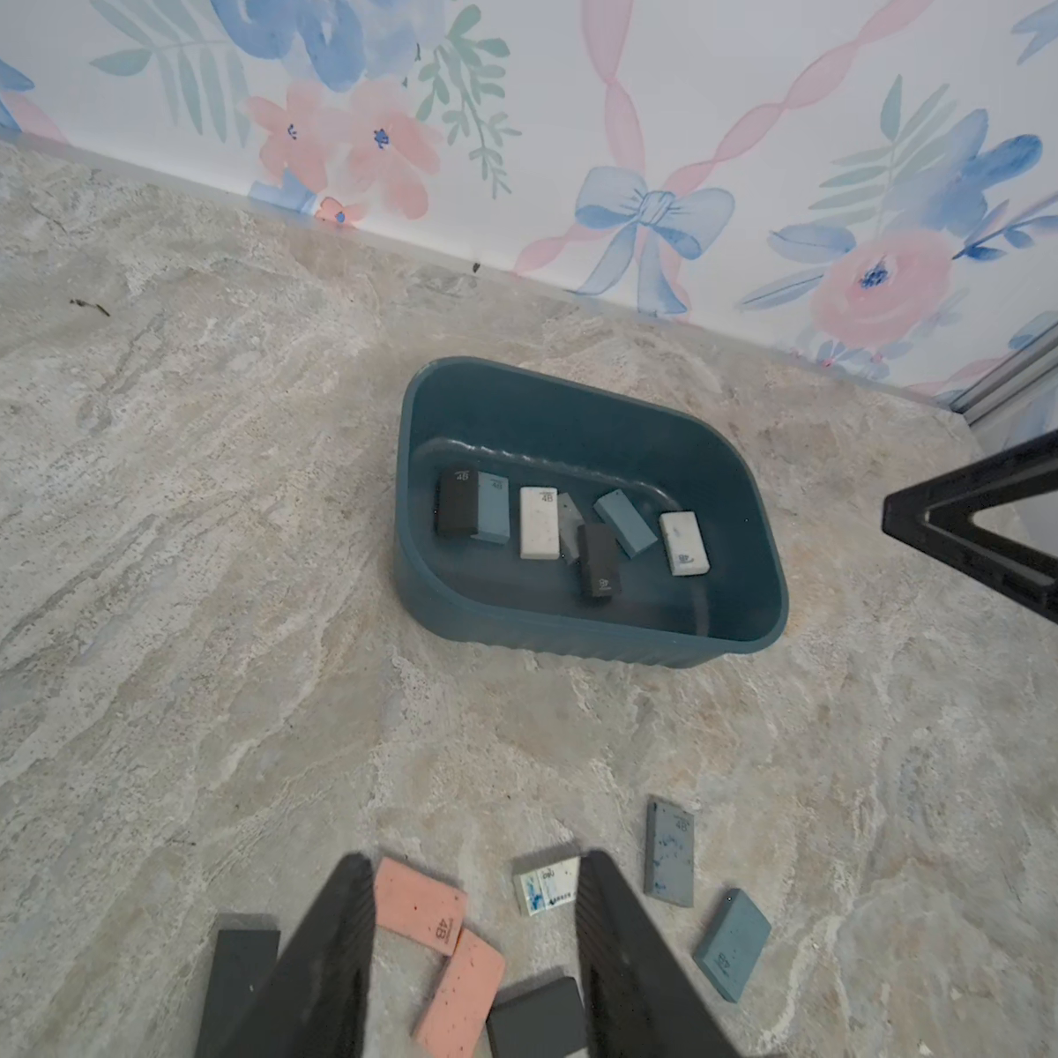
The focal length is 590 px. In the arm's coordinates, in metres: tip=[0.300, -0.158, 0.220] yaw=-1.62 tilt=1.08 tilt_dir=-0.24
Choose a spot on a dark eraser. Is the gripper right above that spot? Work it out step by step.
Dark eraser: pixel (458, 482)
Going straight down, the gripper lands at: (320, 924)
Gap right in the picture ~ 0.052 m
Gap up in the picture ~ 0.225 m
Picture right, in the arm's axes = (cos(yaw), sin(yaw)) = (cos(-1.62), sin(-1.62)) = (-0.049, -0.999)
Picture up, in the arm's axes = (-sin(yaw), cos(yaw)) = (0.999, -0.049)
Move = gap right * picture right + gap up * picture up = 0.052 * (-0.049, -0.999) + 0.225 * (0.999, -0.049) = (0.222, -0.063) m
New position = tip + move = (0.300, -0.158) + (0.222, -0.063) = (0.522, -0.221) m
Length of the move = sqrt(0.222**2 + (-0.063)**2) = 0.231 m
Lined up (within 0.02 m)? 0.231 >= 0.02, so no
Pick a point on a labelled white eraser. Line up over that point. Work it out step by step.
Labelled white eraser: pixel (688, 560)
Going straight down, the gripper lands at: (320, 924)
Gap right in the picture ~ 0.223 m
Gap up in the picture ~ 0.205 m
Picture right, in the arm's axes = (cos(yaw), sin(yaw)) = (cos(-1.62), sin(-1.62)) = (-0.049, -0.999)
Picture up, in the arm's axes = (-sin(yaw), cos(yaw)) = (0.999, -0.049)
Move = gap right * picture right + gap up * picture up = 0.223 * (-0.049, -0.999) + 0.205 * (0.999, -0.049) = (0.194, -0.233) m
New position = tip + move = (0.300, -0.158) + (0.194, -0.233) = (0.494, -0.391) m
Length of the move = sqrt(0.194**2 + (-0.233)**2) = 0.303 m
Already lined up (within 0.02 m)? 0.303 >= 0.02, so no
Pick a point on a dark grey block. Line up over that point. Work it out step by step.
Dark grey block: pixel (670, 831)
Going straight down, the gripper lands at: (320, 924)
Gap right in the picture ~ 0.180 m
Gap up in the picture ~ 0.041 m
Picture right, in the arm's axes = (cos(yaw), sin(yaw)) = (cos(-1.62), sin(-1.62)) = (-0.049, -0.999)
Picture up, in the arm's axes = (-sin(yaw), cos(yaw)) = (0.999, -0.049)
Move = gap right * picture right + gap up * picture up = 0.180 * (-0.049, -0.999) + 0.041 * (0.999, -0.049) = (0.032, -0.182) m
New position = tip + move = (0.300, -0.158) + (0.032, -0.182) = (0.332, -0.340) m
Length of the move = sqrt(0.032**2 + (-0.182)**2) = 0.185 m
Already lined up (within 0.02 m)? 0.185 >= 0.02, so no
